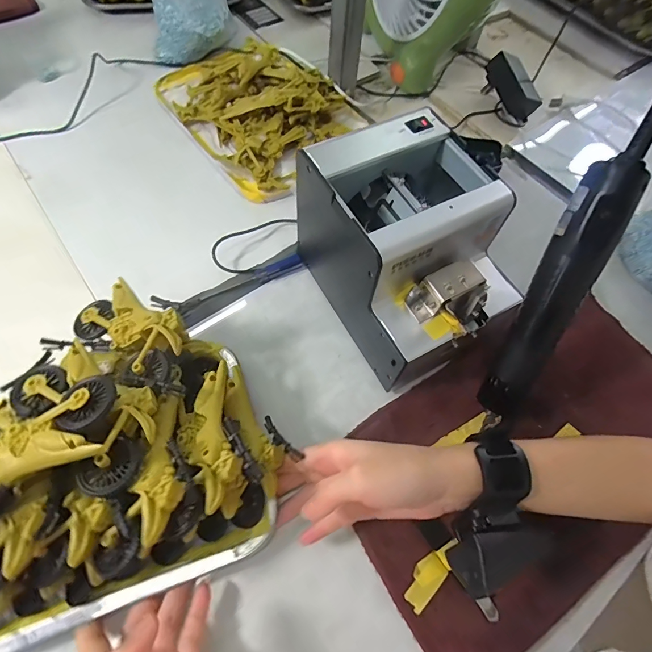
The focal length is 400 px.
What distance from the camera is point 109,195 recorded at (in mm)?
463

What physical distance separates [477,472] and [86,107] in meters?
0.62

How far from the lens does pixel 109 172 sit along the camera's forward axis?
1.563 ft

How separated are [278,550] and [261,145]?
43.0 centimetres

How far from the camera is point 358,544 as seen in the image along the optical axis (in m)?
0.32

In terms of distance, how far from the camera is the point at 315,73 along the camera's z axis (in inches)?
20.81

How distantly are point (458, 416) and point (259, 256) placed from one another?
26.4 centimetres

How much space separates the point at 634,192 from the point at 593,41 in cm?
65.5

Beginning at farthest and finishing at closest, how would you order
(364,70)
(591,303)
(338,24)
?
(364,70) → (338,24) → (591,303)

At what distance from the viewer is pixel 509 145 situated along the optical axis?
0.55 meters

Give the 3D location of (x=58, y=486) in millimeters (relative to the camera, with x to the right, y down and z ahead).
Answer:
(-171, 103, 253)

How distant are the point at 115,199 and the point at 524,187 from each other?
20.17 inches

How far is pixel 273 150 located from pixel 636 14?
655 millimetres

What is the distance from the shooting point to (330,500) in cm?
25.6

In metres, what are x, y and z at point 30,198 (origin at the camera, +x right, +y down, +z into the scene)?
(-0.343, -0.148, 0.458)

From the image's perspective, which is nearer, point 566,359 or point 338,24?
point 566,359

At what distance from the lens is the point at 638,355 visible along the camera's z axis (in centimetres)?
39.9

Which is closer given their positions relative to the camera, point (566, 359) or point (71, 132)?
point (566, 359)

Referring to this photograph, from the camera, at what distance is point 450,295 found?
0.31 m

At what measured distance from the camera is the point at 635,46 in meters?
0.66

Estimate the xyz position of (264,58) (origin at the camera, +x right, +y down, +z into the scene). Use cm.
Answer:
(-7.9, -34.6, 51.1)

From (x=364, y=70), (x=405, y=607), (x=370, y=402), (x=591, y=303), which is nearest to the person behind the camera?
(x=405, y=607)

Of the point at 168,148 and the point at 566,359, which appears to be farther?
the point at 168,148
